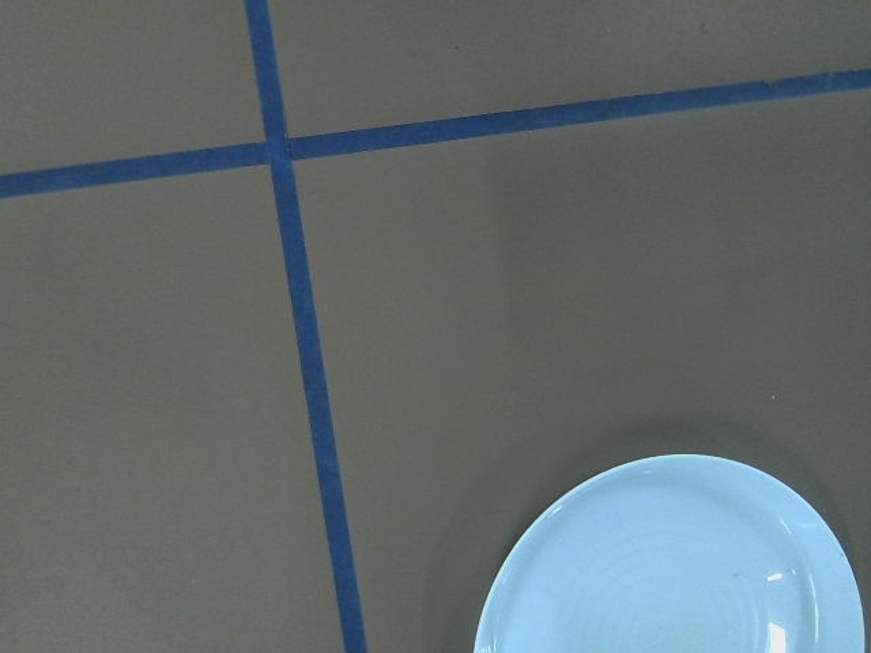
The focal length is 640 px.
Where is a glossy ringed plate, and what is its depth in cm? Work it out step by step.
Position in the image: (674, 558)
Edges: (509, 553), (844, 553)
Size in the image = 844 − 509 = 335 px
Real size ≈ 16.3 cm
Distance from the camera = focal length × real size / size in the image = 640 × 16.3 / 335 = 31.1 cm
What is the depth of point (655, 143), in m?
0.304
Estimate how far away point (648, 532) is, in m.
0.303
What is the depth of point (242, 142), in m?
0.284
